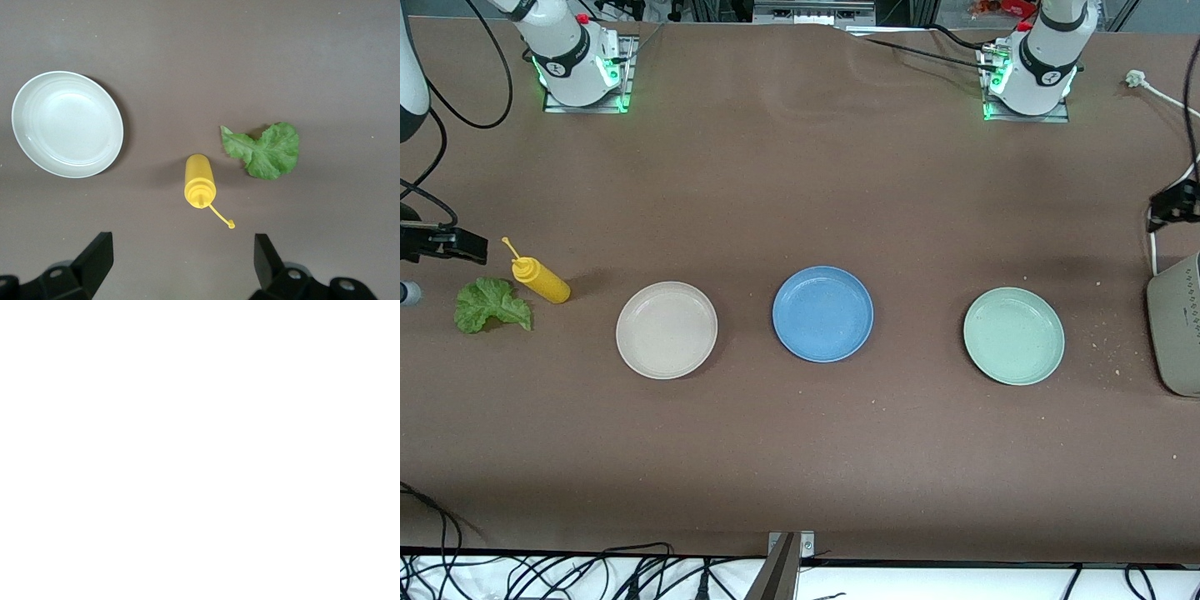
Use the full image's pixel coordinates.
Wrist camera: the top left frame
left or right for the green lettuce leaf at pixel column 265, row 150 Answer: right
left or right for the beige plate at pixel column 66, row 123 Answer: left
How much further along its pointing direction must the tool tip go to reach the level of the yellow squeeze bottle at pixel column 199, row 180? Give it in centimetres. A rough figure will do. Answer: 20 centimetres
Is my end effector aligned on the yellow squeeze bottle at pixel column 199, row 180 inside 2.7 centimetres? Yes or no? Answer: yes
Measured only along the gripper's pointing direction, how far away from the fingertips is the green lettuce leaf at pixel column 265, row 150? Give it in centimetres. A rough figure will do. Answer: 32 centimetres
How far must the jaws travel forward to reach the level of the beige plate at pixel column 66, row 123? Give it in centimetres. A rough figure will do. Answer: 30 centimetres
